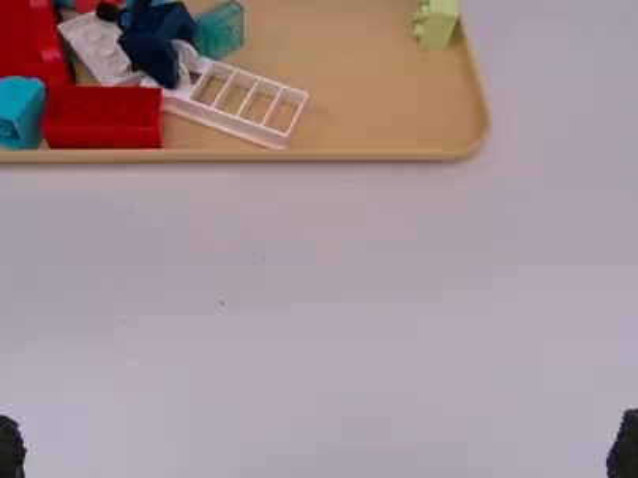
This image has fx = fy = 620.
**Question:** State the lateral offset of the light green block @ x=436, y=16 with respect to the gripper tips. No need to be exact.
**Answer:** right 78 mm

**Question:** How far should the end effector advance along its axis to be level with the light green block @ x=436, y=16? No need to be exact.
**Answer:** 365 mm

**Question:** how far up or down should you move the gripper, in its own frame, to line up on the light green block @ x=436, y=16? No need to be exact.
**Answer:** up 16 mm

